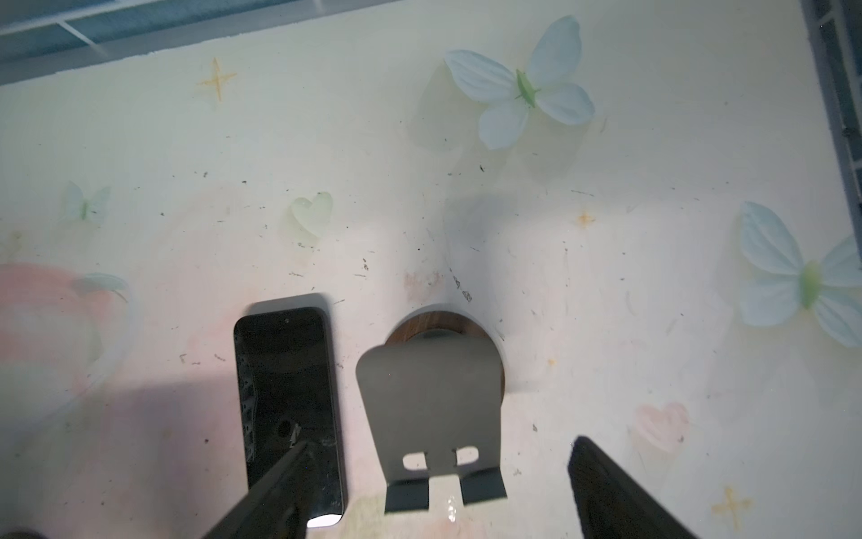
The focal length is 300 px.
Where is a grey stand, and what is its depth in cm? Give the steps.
Location: (429, 382)
Opposite edges: (371, 431), (499, 408)
Size in pixels = √((499 - 371)² + (431 - 408)²) = 130 px
True size ≈ 6.7 cm
Distance = focal length · true size / size in pixels = 300 · 6.7 / 130 = 15.5 cm
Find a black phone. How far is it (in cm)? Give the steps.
Location: (283, 343)
Opposite edges: (242, 423), (337, 414)
Size in pixels = √((337 - 242)² + (423 - 414)²) = 95 px
True size ≈ 7.4 cm
Distance = focal length · true size / size in pixels = 300 · 7.4 / 95 = 23.4 cm
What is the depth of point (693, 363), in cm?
21.7
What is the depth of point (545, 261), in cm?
22.8
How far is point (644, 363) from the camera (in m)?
0.22
